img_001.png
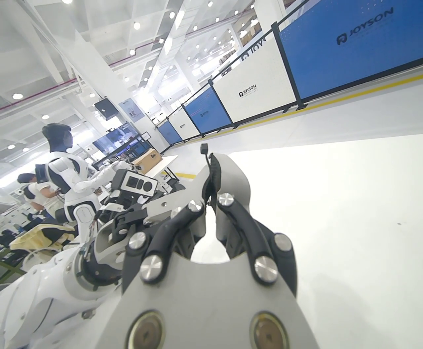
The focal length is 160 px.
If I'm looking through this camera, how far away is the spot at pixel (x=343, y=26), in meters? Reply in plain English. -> It's about 1.48m away.
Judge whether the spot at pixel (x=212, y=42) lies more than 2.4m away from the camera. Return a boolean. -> True
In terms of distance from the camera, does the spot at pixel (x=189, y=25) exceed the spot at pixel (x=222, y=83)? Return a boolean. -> True
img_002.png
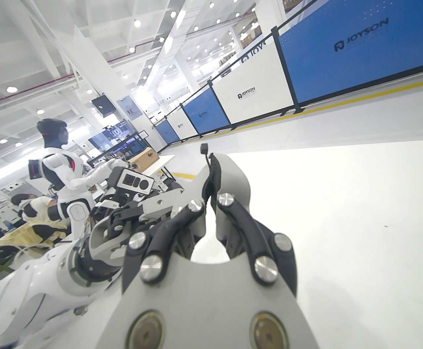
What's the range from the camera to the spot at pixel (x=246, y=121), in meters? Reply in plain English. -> Roughly 2.92m.
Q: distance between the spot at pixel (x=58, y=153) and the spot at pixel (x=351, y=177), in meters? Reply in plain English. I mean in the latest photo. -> Just about 1.85m.
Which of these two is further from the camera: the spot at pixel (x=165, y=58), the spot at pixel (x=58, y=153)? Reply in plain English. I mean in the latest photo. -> The farther one is the spot at pixel (x=165, y=58).
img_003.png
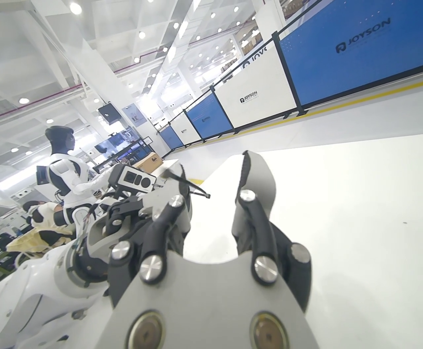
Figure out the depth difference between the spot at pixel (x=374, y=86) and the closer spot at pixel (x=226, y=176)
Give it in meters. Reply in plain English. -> That's about 1.03m.
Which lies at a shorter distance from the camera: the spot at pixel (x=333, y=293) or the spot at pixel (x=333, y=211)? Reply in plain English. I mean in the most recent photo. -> The spot at pixel (x=333, y=293) is nearer.
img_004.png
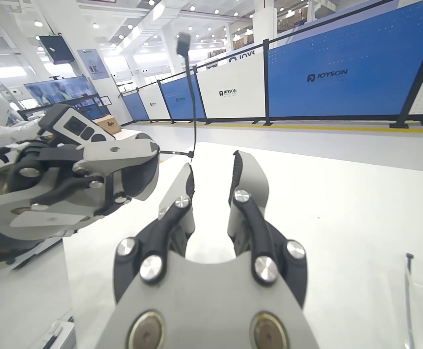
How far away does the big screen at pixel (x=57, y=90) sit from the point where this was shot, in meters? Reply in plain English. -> Its depth is about 3.46m.
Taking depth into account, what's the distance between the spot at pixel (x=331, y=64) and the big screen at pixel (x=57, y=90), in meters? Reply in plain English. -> Just about 5.38m.
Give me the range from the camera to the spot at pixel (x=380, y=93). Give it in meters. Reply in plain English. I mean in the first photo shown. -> It's about 1.44m away.
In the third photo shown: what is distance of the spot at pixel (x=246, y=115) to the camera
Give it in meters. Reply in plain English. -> About 2.80m from the camera.
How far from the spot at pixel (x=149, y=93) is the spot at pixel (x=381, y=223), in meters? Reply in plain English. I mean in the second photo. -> Just about 6.64m.
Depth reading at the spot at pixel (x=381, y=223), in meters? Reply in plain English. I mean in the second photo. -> Maybe 0.23m.
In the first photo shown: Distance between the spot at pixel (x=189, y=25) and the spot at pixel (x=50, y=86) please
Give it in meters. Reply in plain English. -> Close to 4.79m.
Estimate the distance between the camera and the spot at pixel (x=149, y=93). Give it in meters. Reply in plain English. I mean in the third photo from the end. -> The depth is 5.59m.
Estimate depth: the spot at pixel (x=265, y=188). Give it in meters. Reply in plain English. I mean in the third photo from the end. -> The spot at pixel (x=265, y=188) sits about 0.42m away.
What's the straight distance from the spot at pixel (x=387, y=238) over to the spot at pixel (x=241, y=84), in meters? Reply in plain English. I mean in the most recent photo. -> Roughly 2.59m in a straight line.
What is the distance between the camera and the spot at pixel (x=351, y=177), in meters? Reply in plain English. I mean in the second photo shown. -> About 0.31m.
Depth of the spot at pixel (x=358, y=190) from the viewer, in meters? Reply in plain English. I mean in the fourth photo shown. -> About 0.30m from the camera.
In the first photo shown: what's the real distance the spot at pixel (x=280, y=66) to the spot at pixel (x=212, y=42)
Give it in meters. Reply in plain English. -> It comes to 4.44m.
